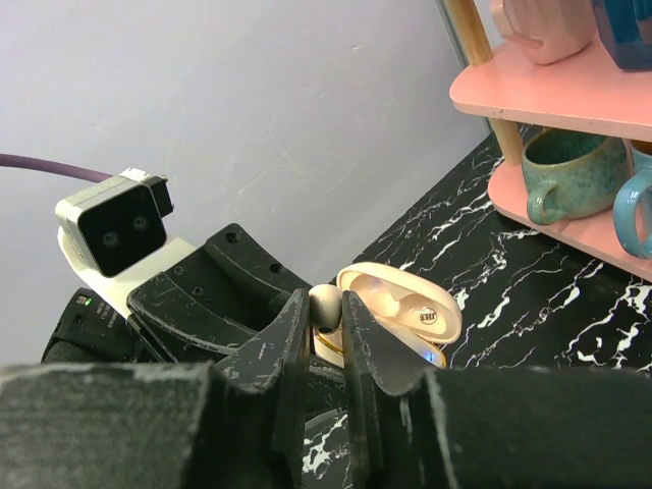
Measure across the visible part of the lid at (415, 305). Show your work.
Actual size: about 5.2 cm
Edges: (337, 275), (461, 323)
Apparent size = sqrt((461 - 337)^2 + (323 - 275)^2) = 133 px
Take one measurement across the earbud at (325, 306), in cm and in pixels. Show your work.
Actual size: about 1.8 cm
Edges: (325, 284), (325, 333)
Apparent size = 333 - 284 = 49 px
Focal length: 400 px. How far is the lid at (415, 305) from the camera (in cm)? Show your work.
Depth = focal length * actual size / apparent size = 400 * 5.2 / 133 = 15.6 cm
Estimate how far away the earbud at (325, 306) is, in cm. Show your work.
Depth = focal length * actual size / apparent size = 400 * 1.8 / 49 = 14.7 cm
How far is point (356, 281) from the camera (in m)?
0.163
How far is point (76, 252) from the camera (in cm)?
20.5
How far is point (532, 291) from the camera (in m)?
0.464
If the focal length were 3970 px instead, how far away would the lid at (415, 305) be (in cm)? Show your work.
Depth = focal length * actual size / apparent size = 3970 * 5.2 / 133 = 155.2 cm
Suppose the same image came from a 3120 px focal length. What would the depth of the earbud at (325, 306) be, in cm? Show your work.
Depth = focal length * actual size / apparent size = 3120 * 1.8 / 49 = 114.6 cm
